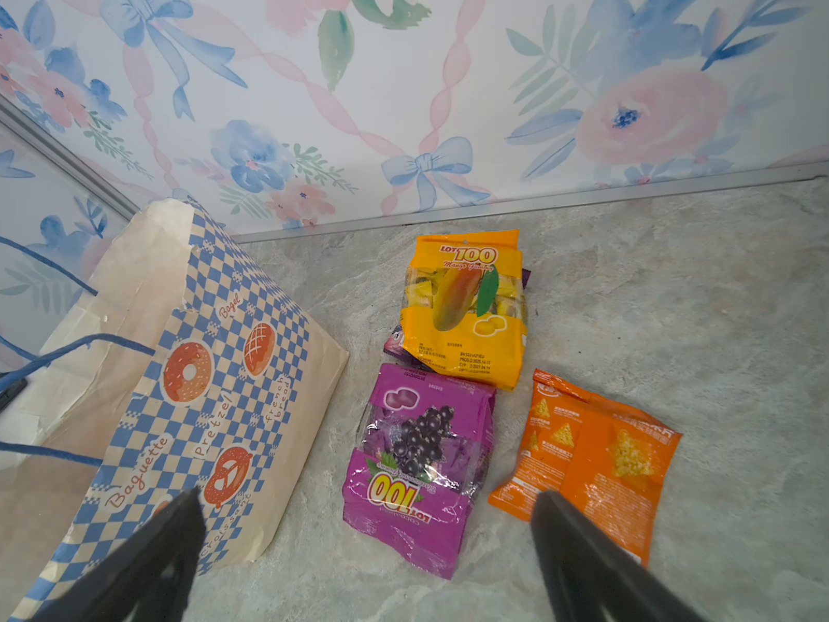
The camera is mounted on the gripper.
- Which way do you shift the gripper sideways to narrow the gap between it and the purple multicoloured packet located at [393, 344]?
- Right.
- What should the robot do to move the mango gummy packet located at [462, 318] to where the purple snack packet located at [417, 467] is? Give the distances along the camera's left/right, up/down and forward/back.
- 2.2 inches to the left, 5.7 inches down, 1.4 inches back.
- To place the purple snack packet located at [417, 467] at the purple multicoloured packet located at [393, 344], would a person move it down or up in the picture?
- Up.
- After a forward step of 30 inches, would the gripper's fingertips sit short of the purple multicoloured packet located at [393, 344]?
- No.
